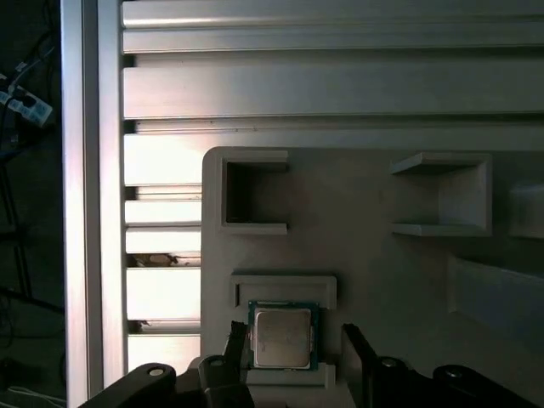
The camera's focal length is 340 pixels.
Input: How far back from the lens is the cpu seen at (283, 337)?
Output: In camera coordinates, the cpu seen at (283, 337) has a depth of 0.18 m.
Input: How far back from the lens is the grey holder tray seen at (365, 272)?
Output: In camera coordinates, the grey holder tray seen at (365, 272) has a depth of 0.19 m.
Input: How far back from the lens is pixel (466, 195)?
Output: In camera coordinates, pixel (466, 195) has a depth of 0.16 m.
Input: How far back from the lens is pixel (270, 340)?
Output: In camera coordinates, pixel (270, 340) has a depth of 0.18 m.
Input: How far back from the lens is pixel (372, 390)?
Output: In camera coordinates, pixel (372, 390) has a depth of 0.10 m.
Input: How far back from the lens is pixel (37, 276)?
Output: In camera coordinates, pixel (37, 276) has a depth of 1.04 m.
